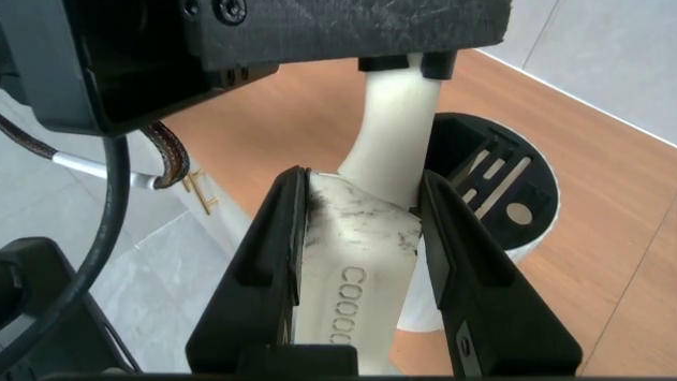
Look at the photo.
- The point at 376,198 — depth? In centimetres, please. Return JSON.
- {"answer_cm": 13.6}
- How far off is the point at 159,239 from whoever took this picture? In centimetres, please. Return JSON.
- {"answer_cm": 137.3}
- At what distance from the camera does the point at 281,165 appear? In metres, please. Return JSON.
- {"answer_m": 0.562}
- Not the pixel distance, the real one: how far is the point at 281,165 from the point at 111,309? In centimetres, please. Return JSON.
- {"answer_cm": 107.1}
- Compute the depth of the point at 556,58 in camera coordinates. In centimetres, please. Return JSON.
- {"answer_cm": 64.2}
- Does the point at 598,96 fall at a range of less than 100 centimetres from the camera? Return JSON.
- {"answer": true}
